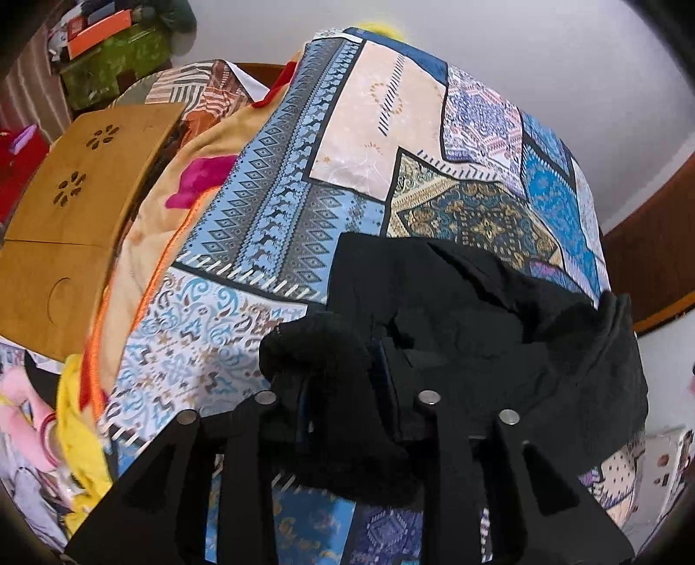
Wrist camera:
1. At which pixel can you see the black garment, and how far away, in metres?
(478, 313), 0.194 meters
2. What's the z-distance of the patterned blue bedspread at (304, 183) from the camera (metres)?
0.260 meters
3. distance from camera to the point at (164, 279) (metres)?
0.176 meters
